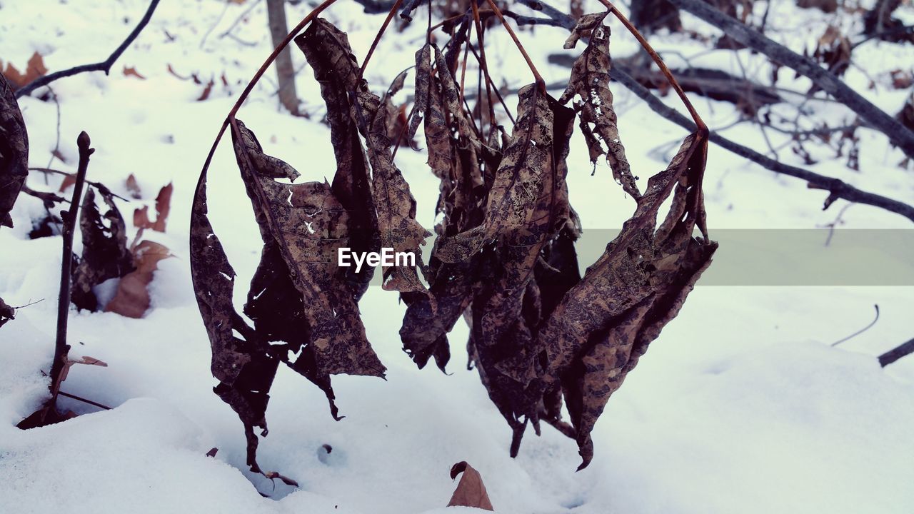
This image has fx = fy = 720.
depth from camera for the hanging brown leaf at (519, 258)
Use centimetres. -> 37.8
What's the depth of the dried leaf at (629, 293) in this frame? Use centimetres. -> 36.1
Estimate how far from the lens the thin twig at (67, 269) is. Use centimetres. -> 40.2
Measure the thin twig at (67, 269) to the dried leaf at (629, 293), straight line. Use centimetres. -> 30.9
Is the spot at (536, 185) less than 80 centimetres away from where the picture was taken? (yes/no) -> yes
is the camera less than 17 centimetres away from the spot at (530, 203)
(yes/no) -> no
